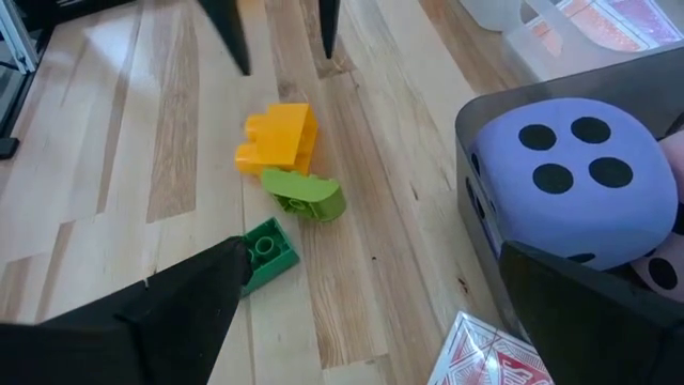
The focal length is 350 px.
### Rotate the picture 90 degrees clockwise: which edge, bottom or top, is the purple die @ (569, 159) now closer to?
Bottom

### In pixel coordinates with the origin at the top-left and y increasing downward, which has the smaller y value: the purple die @ (569, 159) or the pink die @ (658, 267)?
The purple die

### If you slide a sheet of paper down over the printed photo from its top edge, which of the purple die @ (569, 159) or the pink die @ (658, 267) gets hidden first?
The purple die

